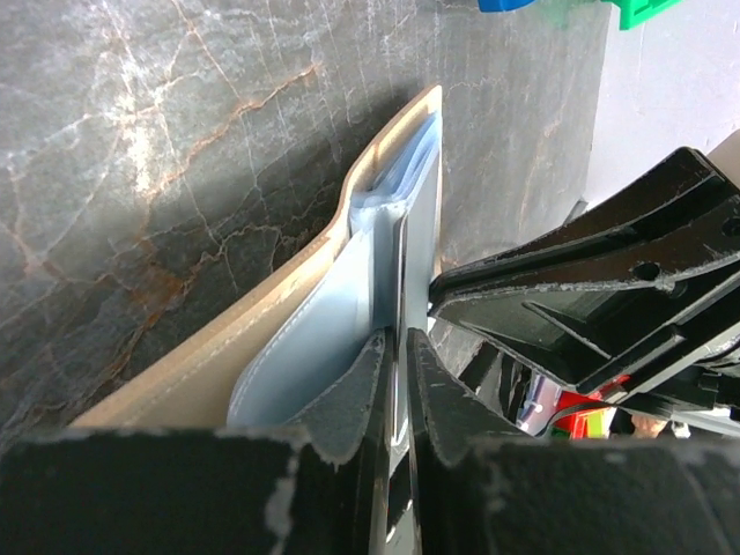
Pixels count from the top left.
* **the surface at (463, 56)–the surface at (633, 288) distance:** 4.6 inches
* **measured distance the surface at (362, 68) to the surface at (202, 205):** 2.7 inches
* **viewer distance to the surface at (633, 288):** 7.0 inches
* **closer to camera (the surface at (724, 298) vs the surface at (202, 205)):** The surface at (202, 205)
